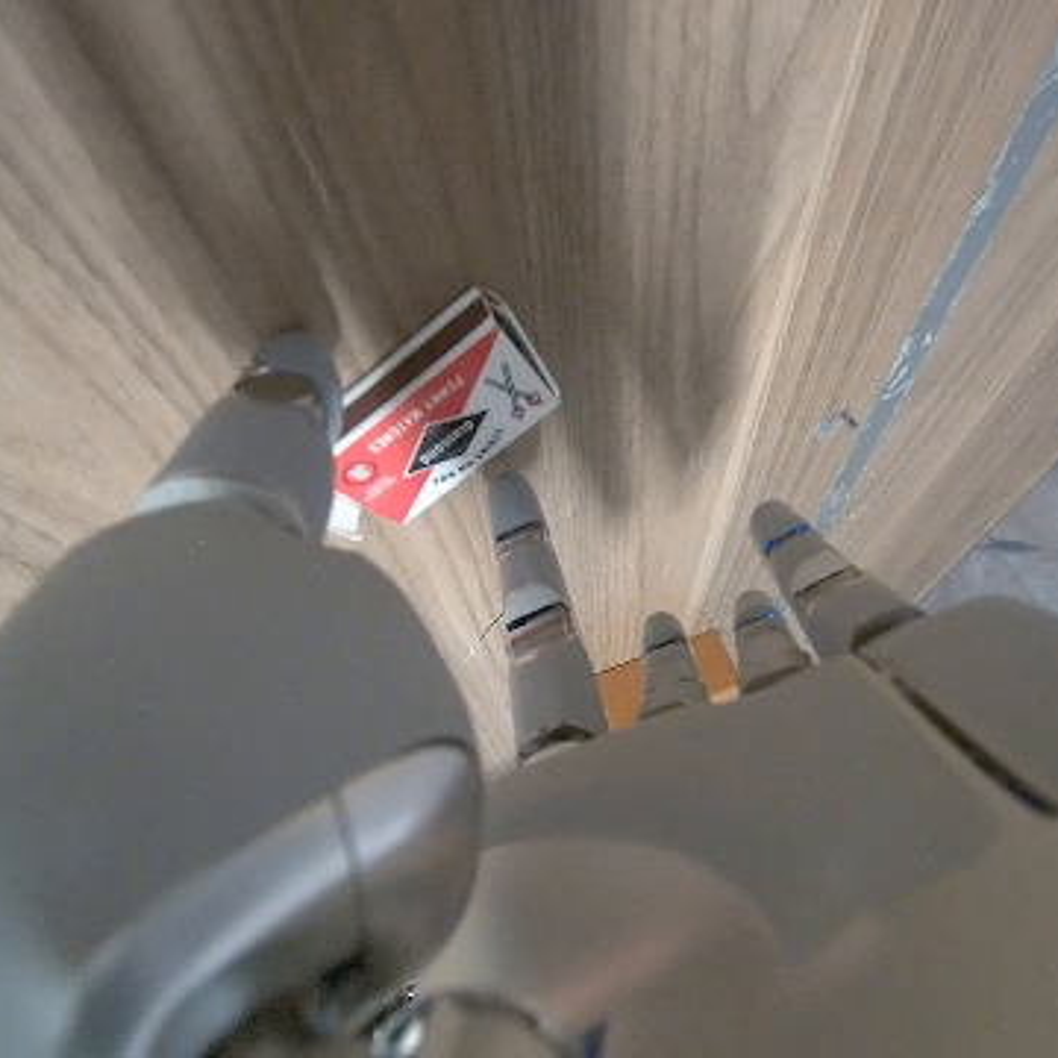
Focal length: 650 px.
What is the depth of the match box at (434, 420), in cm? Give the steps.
Real size ≈ 3.5 cm
Edges: (385, 357), (474, 471)
Apparent size = √((474 − 385)² + (471 − 357)²) = 145 px
Distance = focal length × real size / apparent size = 650 × 3.5 / 145 = 15.7 cm
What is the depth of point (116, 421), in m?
0.129
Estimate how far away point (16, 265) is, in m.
0.102
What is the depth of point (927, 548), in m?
0.532
